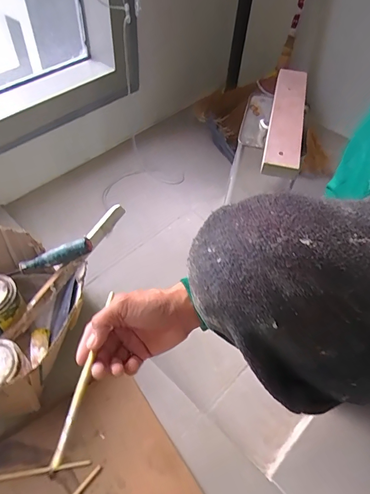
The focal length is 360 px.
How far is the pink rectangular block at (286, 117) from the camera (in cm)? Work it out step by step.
Endpoints: (296, 70), (278, 176)
Actual size ~ 16.9 cm
Size in the image = sqrt((296 - 278)**2 + (176 - 70)**2) = 108 px
Distance from the camera = focal length * actual size / size in the image = 360 * 16.9 / 108 = 56.3 cm
